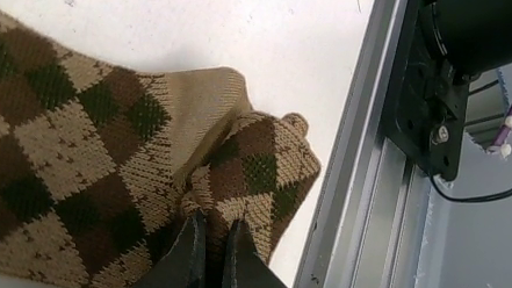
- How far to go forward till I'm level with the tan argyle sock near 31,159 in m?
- Around 0.009 meters forward.
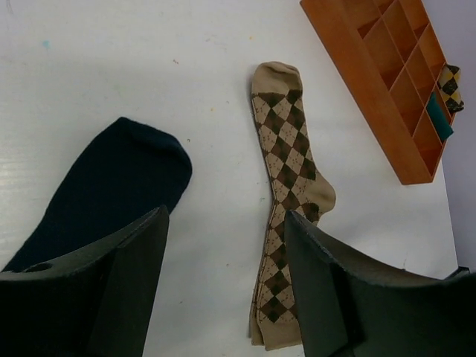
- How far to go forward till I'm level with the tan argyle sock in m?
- Around 0.129 meters forward.
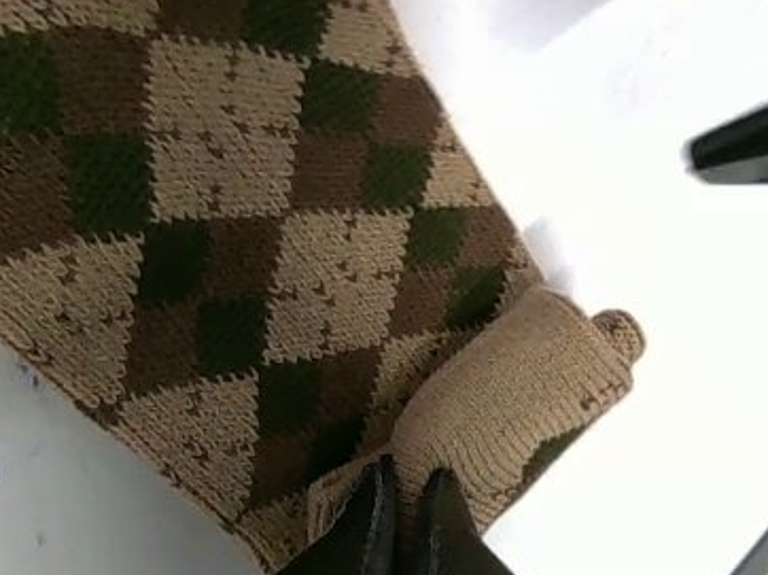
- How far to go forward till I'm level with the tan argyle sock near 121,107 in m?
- Around 0.015 meters forward.
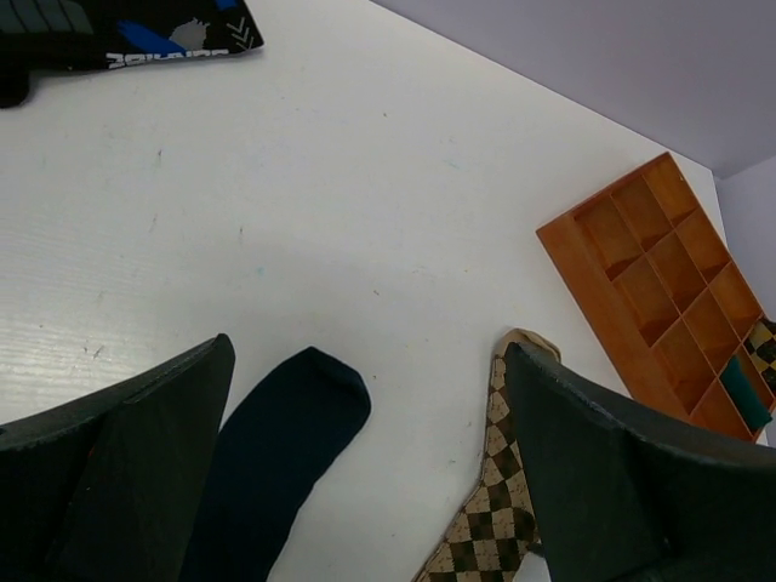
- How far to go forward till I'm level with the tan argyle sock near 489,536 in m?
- Around 0.017 meters forward.
